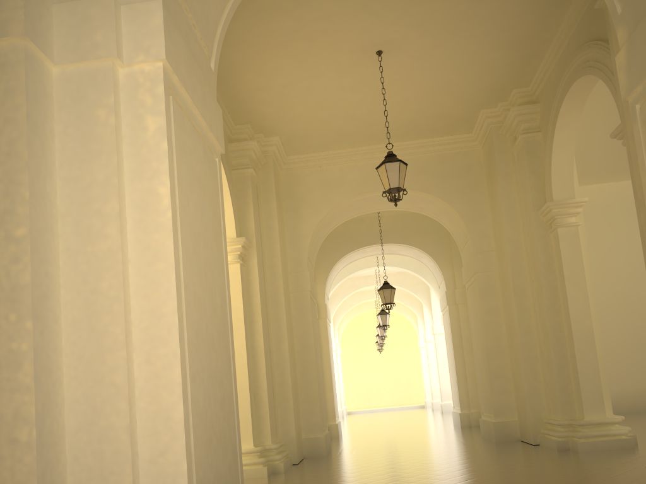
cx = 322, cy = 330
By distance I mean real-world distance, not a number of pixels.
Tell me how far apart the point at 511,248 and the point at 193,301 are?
8.45m

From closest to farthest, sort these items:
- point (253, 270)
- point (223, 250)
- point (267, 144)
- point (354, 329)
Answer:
1. point (223, 250)
2. point (253, 270)
3. point (267, 144)
4. point (354, 329)

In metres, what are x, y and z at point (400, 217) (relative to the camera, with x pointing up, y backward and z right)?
(3.41, -16.67, 2.35)

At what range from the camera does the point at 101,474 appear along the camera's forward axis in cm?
330

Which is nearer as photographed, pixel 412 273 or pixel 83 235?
pixel 83 235

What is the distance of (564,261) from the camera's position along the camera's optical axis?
9564 mm

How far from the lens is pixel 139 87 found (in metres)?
3.66

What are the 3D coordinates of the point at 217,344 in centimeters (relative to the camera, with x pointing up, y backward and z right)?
(-11, -432, -82)

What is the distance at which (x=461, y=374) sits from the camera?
630 inches

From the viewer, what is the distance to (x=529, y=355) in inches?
414

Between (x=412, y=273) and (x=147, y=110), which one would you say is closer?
(x=147, y=110)

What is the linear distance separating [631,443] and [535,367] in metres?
2.17

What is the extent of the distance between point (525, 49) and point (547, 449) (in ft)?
22.1

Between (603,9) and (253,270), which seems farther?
(253,270)

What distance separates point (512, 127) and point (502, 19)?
2572 mm

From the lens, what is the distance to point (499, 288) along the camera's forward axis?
11710 millimetres

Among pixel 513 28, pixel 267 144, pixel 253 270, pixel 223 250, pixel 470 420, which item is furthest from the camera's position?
pixel 470 420

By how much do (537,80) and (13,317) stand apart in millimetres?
9804

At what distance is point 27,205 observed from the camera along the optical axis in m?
3.20

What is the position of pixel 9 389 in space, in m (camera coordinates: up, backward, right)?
(-0.33, -3.09, -1.76)

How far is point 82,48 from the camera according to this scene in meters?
3.58

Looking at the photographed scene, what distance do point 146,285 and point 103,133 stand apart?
3.32 ft

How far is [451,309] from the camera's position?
16.2 meters
